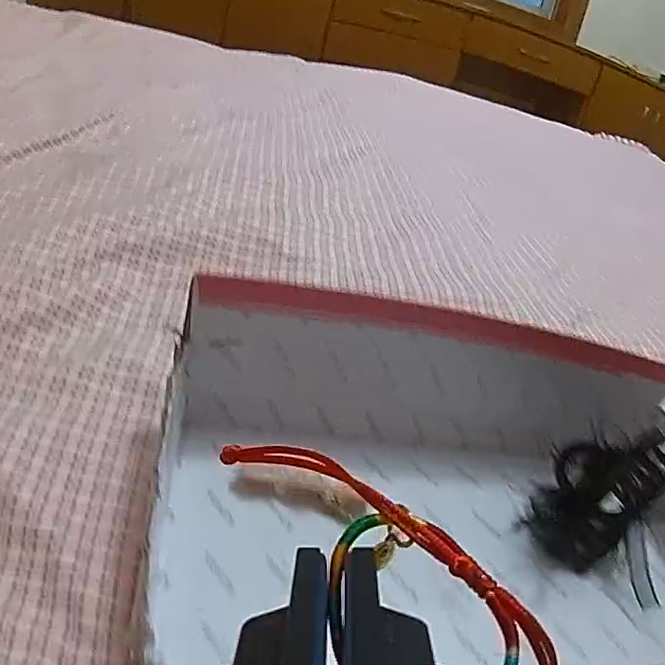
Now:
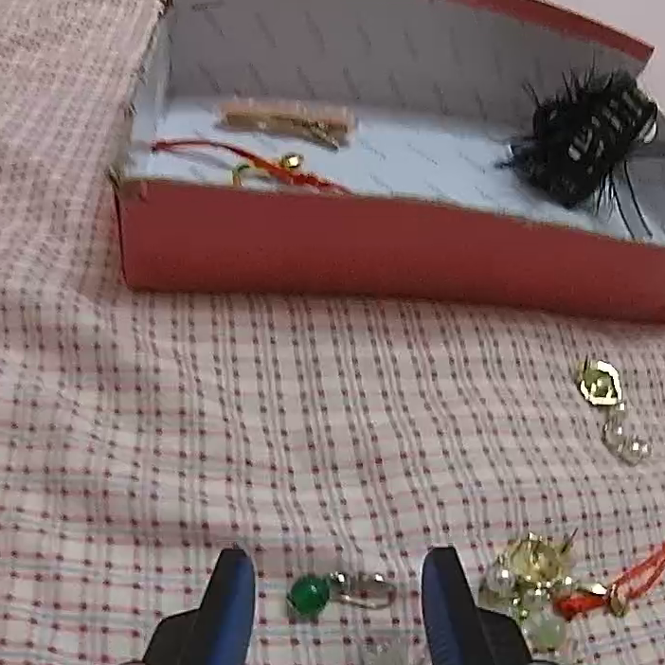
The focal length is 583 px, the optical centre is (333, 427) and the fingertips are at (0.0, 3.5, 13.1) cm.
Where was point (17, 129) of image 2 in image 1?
[26, 469]
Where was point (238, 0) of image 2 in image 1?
[258, 338]
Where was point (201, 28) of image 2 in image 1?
[219, 364]
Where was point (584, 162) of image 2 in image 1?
[603, 529]
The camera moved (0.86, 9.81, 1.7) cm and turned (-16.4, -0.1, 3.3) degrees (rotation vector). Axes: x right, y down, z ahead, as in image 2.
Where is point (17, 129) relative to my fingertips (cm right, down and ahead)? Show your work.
Match in image 1: (26, 469)
Lens distortion: too large to triangulate
Depth ≈ 21.6 cm
Right of the camera ≈ -14.7 cm
Down from the camera ≈ -13.9 cm
From the fingertips = (right, down, depth) - fingertips = (-14.7, -13.9, 21.6) - (0.0, 3.5, 13.1) = (-14.7, -17.4, 8.5) cm
Would closing now pinch that exact spot? no
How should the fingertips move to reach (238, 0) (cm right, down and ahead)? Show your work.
Match in image 1: (258, 338)
Lens distortion: too large to triangulate
Depth ≈ 22.9 cm
Right of the camera ≈ -4.7 cm
Down from the camera ≈ -21.1 cm
From the fingertips = (right, down, depth) - fingertips = (-4.7, -21.1, 22.9) - (0.0, 3.5, 13.1) = (-4.7, -24.6, 9.8) cm
Would closing now pinch that exact spot? no
